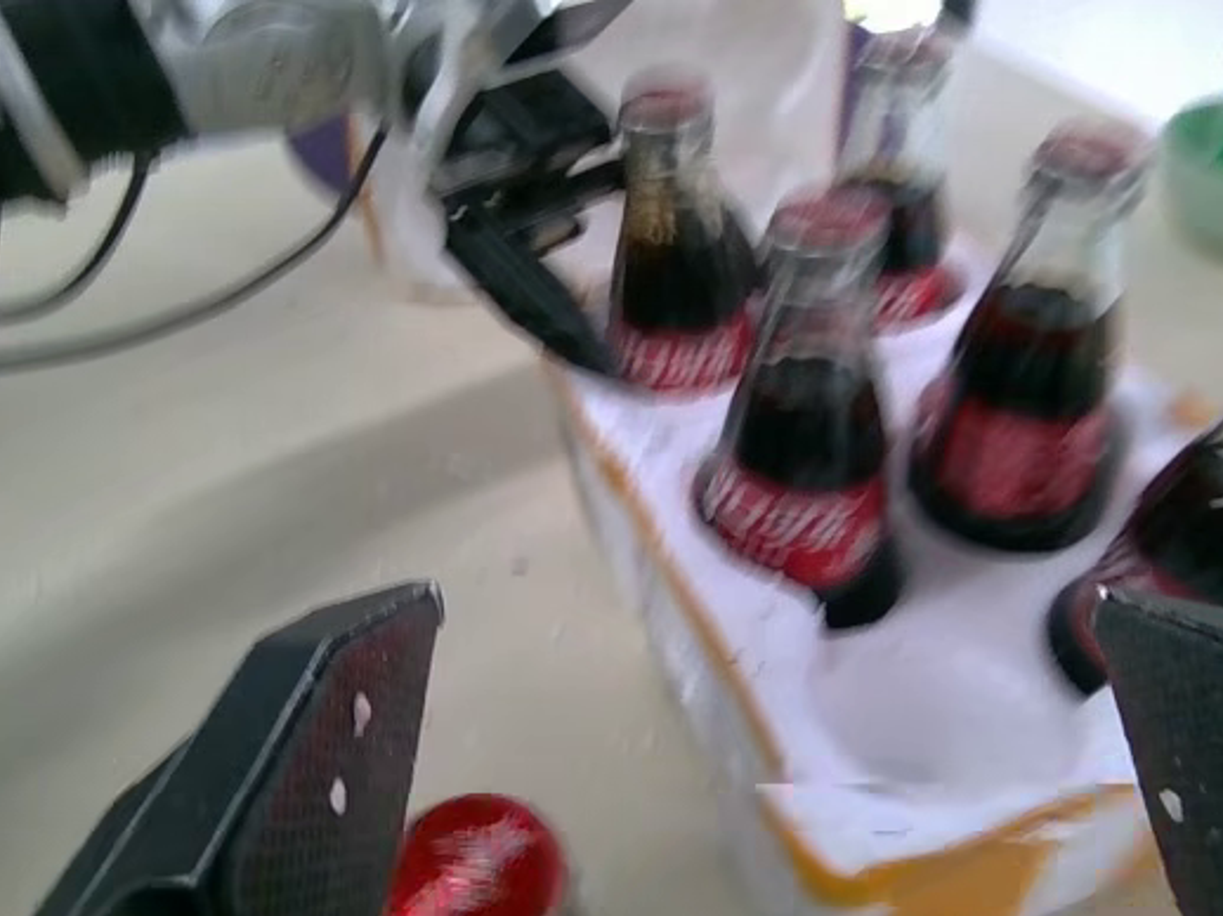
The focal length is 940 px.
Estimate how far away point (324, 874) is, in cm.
7.0
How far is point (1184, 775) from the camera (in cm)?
8.4
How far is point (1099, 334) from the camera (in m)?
0.260
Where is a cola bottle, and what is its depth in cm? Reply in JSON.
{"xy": [1016, 435], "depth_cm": 27.2}
